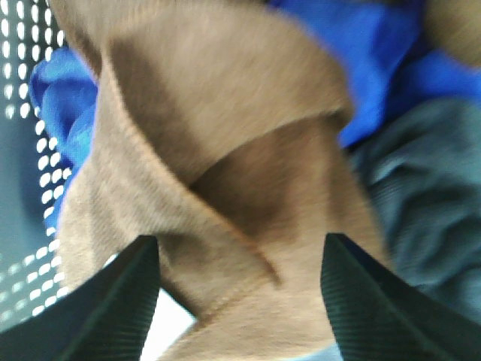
(1) would 3 cm of forward travel leave the gripper short of the dark grey cloth located at (418, 168)
Solution: yes
(2) How far laterally do the gripper fingers have to travel to be aligned with the brown towel located at (216, 158) in centimetres?
Solution: 0.8 cm left
(3) What is the current distance between the fingertips and the blue cloth located at (62, 86) in centimetres?
Solution: approximately 14.2 cm
